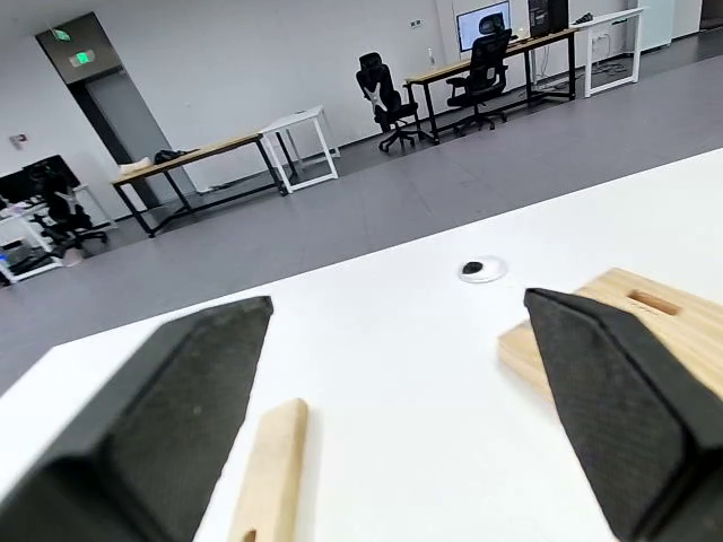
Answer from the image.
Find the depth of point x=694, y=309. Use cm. I'd say 26 cm.
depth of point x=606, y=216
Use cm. Roughly 45 cm.
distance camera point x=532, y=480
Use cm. Approximately 22 cm.
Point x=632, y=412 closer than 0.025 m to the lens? no
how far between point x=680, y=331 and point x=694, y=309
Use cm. It comes to 3 cm.
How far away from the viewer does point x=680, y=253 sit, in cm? Looks like 36 cm.
